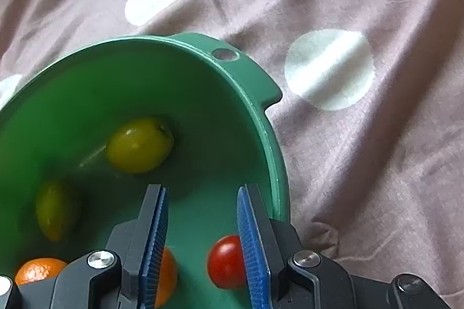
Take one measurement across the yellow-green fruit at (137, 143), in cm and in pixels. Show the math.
Physical size: about 3.4 cm
Opposite edges: (125, 124), (154, 168)
Size in the image = sqrt((154 - 125)^2 + (168 - 124)^2) = 53 px
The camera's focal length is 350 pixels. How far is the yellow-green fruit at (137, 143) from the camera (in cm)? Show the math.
Distance from the camera = focal length * physical size / size in the image = 350 * 3.4 / 53 = 22.5 cm
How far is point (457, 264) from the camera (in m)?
0.14
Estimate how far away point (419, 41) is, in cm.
20.1
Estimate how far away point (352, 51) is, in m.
0.23
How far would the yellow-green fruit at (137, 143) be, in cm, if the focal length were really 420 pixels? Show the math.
Distance from the camera = focal length * physical size / size in the image = 420 * 3.4 / 53 = 26.9 cm
